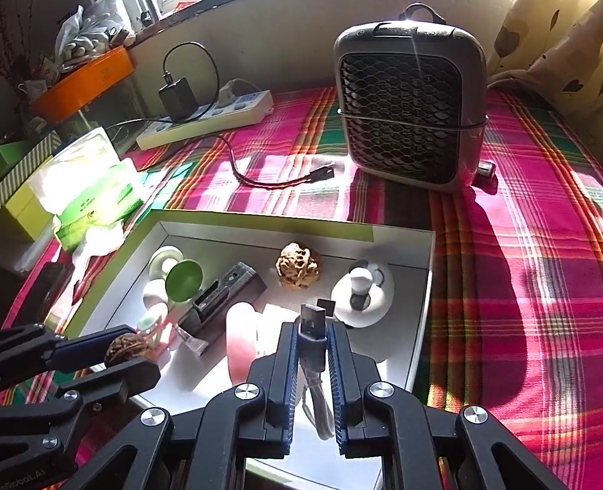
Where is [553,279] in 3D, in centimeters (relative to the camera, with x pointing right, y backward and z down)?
(17.1, -15.5, 2.2)

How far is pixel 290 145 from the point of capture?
34.3cm

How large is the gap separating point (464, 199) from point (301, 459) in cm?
21.8

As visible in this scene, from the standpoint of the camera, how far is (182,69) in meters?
0.542

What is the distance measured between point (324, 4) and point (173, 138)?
34.4 centimetres

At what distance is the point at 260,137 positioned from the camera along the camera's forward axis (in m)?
0.375

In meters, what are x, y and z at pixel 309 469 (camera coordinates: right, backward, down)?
(0.003, -0.124, 0.112)

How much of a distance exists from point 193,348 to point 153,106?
673 millimetres

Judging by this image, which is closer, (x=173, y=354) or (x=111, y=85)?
(x=173, y=354)

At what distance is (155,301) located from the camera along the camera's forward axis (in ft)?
0.658

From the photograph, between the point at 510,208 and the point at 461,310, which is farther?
the point at 510,208

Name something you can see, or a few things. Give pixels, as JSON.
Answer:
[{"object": "short USB cable", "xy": [312, 319]}]

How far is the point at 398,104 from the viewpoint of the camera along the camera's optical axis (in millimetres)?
191

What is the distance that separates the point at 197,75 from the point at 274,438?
66.4cm

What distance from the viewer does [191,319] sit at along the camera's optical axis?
7.08 inches

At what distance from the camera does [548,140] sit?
0.830 ft

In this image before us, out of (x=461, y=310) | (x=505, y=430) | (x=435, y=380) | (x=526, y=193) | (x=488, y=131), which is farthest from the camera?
(x=488, y=131)

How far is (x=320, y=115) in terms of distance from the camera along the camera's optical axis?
384 mm
